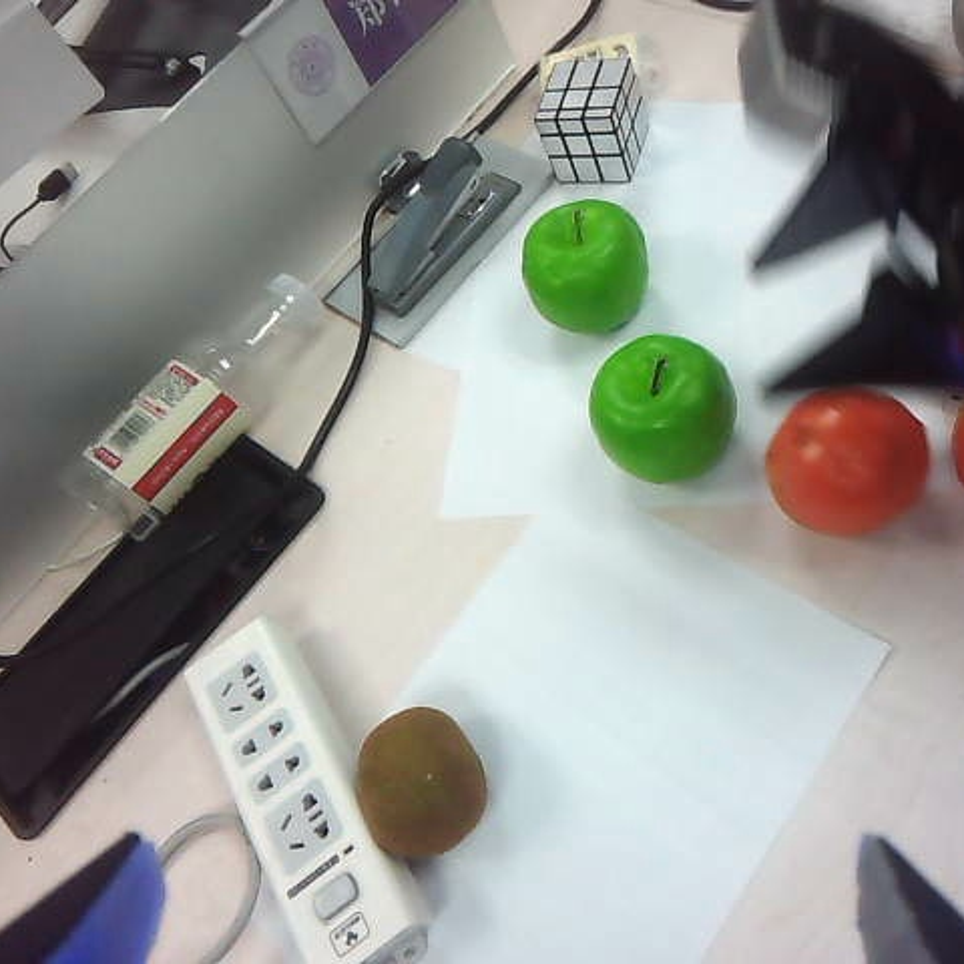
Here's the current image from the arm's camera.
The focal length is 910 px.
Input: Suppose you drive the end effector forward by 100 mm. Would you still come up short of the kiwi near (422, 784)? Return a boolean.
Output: True
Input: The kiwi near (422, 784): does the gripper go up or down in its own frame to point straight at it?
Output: down
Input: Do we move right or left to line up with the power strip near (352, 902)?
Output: left
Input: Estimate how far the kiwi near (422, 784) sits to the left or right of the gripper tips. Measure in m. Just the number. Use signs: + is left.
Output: 0.072
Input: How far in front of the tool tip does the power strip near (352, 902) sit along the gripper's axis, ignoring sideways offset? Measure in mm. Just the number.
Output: 217
